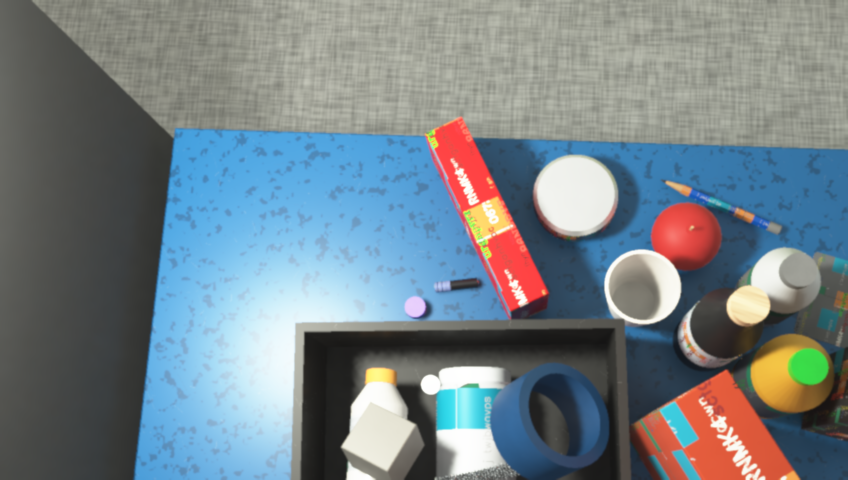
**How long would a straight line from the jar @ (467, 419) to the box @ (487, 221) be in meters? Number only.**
0.187

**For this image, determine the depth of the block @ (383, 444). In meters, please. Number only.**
0.932

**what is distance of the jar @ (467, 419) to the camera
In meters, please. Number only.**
0.994

